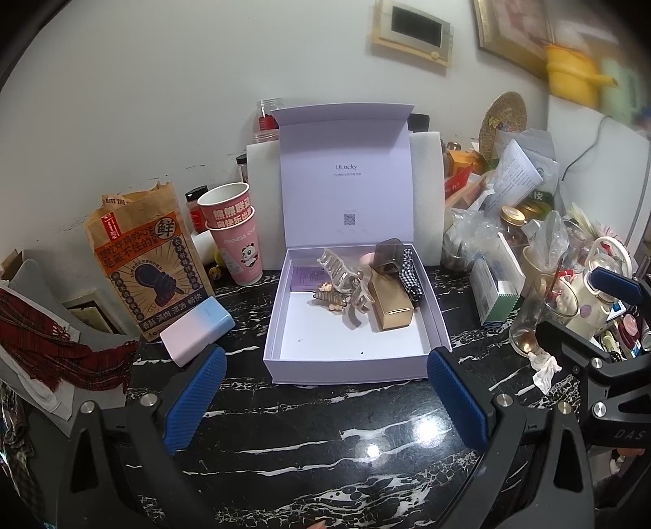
The camera sees the spot at pixel 197,437 at a depth of 24 centimetres.
The scene depth at the spot at pixel 330,296 is 38 centimetres.
The real-world distance between the spot at pixel 131,300 and the lavender box at 350,366 is approximately 34 centimetres.
Measured in 3D, the distance from the black marble table at 326,440 to the spot at pixel 197,437 is 16 centimetres.
